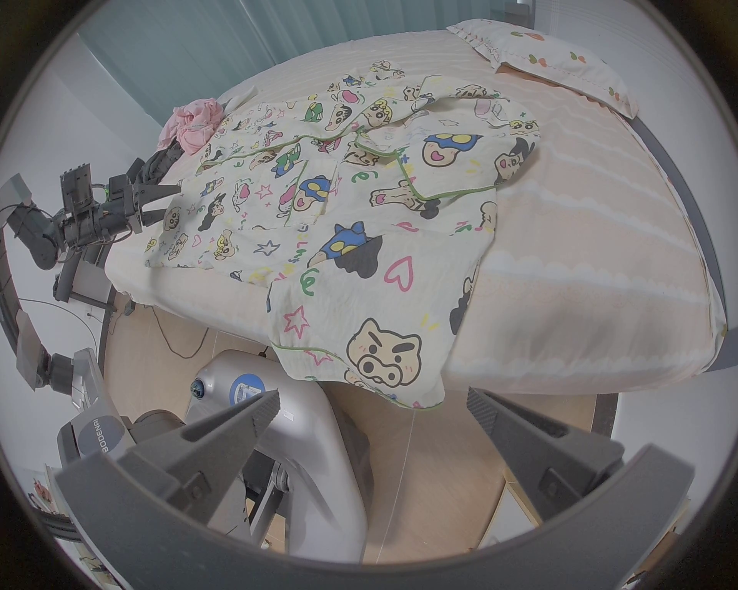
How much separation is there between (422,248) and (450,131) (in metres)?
0.155

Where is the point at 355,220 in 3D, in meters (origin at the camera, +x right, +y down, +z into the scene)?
(-0.010, -0.057, 0.146)

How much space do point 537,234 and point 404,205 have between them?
0.366 feet

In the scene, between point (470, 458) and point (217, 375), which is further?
point (470, 458)

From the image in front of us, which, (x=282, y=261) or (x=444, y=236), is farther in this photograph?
(x=282, y=261)

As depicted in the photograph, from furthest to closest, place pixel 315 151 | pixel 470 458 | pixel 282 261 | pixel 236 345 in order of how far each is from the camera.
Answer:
pixel 236 345 → pixel 470 458 → pixel 315 151 → pixel 282 261

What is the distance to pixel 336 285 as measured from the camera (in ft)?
0.453

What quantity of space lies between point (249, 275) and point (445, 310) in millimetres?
163

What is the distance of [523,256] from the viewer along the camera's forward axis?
126mm

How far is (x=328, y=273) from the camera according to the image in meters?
0.141

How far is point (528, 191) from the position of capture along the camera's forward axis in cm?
13.7

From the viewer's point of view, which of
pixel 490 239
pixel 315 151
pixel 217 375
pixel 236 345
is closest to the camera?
pixel 490 239

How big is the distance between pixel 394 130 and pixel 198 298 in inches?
12.49

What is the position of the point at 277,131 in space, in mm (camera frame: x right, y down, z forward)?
(-149, -266, 249)

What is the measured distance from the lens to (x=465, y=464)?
40.8 cm

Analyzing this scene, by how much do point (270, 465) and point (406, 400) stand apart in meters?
0.392

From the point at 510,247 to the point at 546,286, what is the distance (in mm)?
41

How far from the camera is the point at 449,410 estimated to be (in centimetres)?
46.7

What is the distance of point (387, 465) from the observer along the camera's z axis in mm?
450

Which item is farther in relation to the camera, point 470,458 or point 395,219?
point 470,458

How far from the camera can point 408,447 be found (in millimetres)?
456

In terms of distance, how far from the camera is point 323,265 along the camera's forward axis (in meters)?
0.144

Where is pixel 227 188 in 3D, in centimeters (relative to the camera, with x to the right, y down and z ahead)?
(-21.1, -15.9, 23.5)
